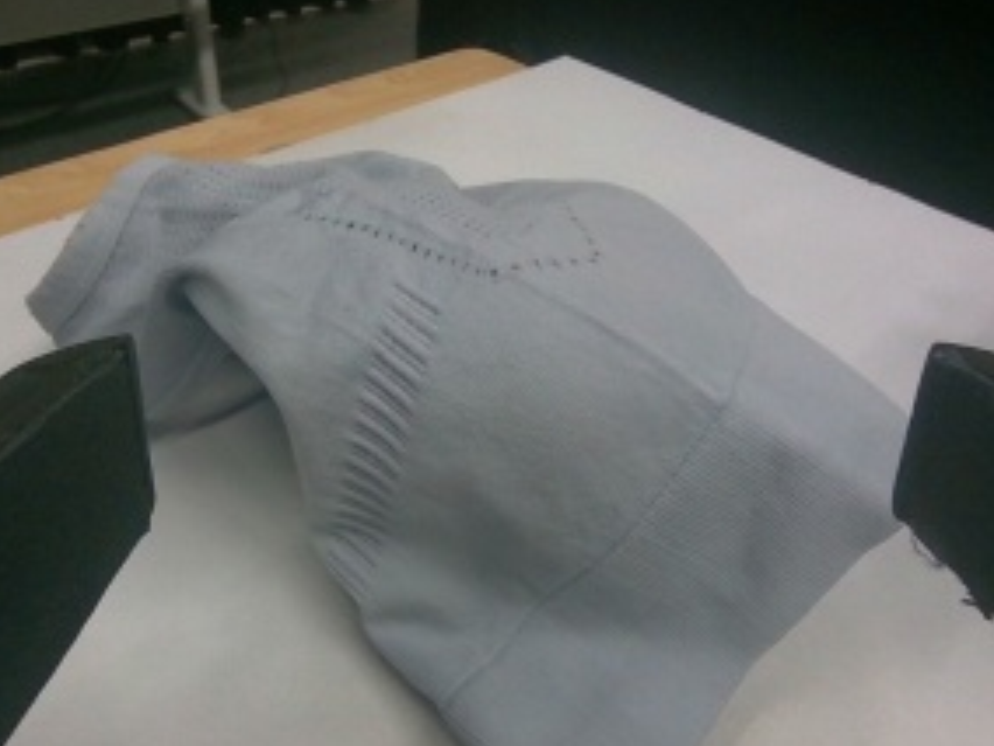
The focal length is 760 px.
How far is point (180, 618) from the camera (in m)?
0.229
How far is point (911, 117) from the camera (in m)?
0.759
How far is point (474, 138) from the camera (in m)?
0.483
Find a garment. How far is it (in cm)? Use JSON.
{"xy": [533, 394], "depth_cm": 18.9}
